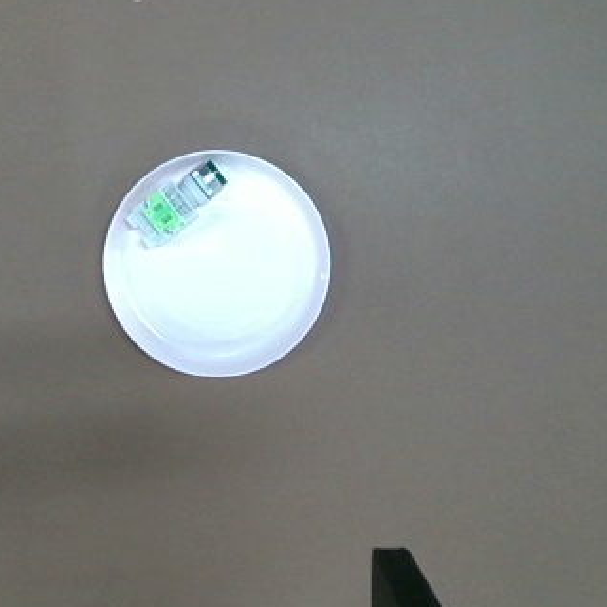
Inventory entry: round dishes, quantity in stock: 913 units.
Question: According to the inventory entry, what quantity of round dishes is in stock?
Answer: The quantity of round dishes in stock is 913 units.

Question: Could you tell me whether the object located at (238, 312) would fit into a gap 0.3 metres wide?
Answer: Yes.

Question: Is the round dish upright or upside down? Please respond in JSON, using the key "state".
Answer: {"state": "upright"}

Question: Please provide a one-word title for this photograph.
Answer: Tabletop

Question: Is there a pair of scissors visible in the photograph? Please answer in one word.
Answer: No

